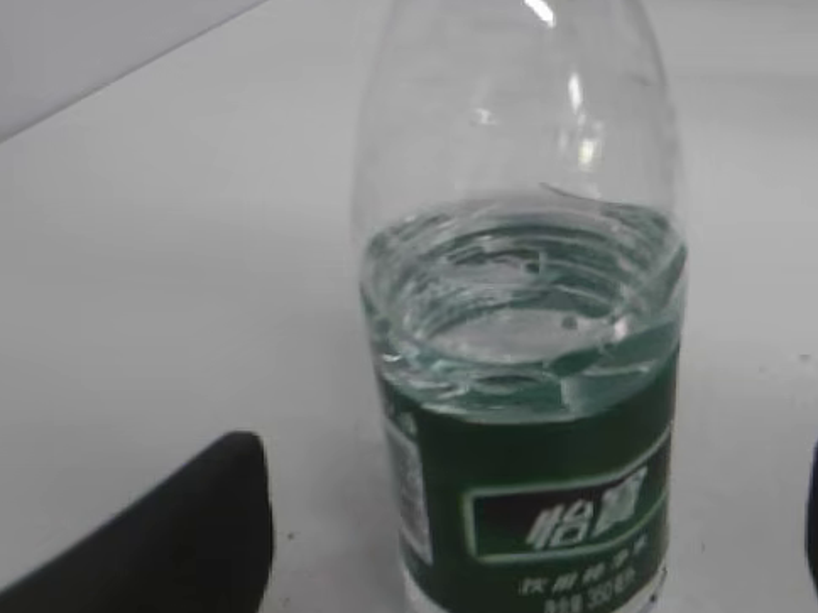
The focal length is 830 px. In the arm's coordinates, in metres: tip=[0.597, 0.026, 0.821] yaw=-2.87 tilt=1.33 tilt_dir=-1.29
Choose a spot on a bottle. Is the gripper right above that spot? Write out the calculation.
Bottle: pixel (531, 377)
Where the gripper would land: below the image
Error right in the image ≈ -0.001 m
Error up in the image ≈ 0.014 m
Image right, in the arm's axes = (cos(yaw), sin(yaw)) = (cos(-2.87), sin(-2.87)) = (-0.963, -0.268)
Image up, in the arm's axes = (-sin(yaw), cos(yaw)) = (0.268, -0.963)
Move = error right × image right + error up × image up = -0.001 × (-0.963, -0.268) + 0.014 × (0.268, -0.963) = (0.005, -0.013) m
New position = tip + move = (0.597, 0.026) + (0.005, -0.013) = (0.602, 0.013) m
Distance to move = √(0.005² + (-0.013)²) = 0.014 m
Lined up (within 0.02 m)? 0.014 < 0.02, so yes
